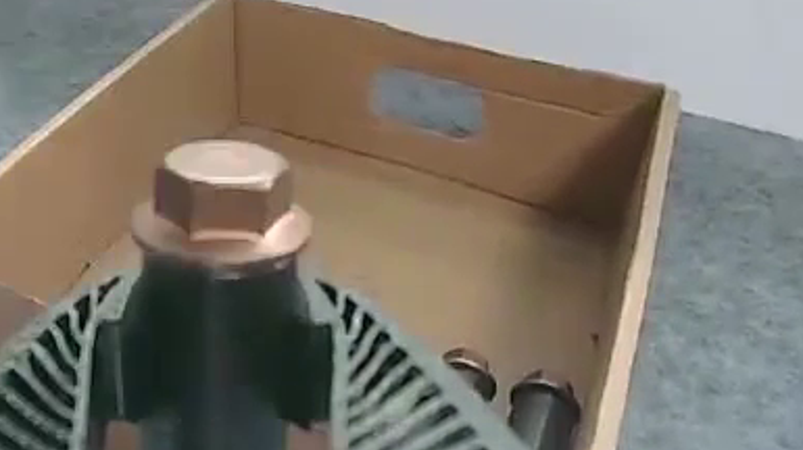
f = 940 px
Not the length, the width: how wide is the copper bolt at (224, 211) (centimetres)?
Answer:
1.7
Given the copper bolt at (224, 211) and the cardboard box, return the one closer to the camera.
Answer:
copper bolt
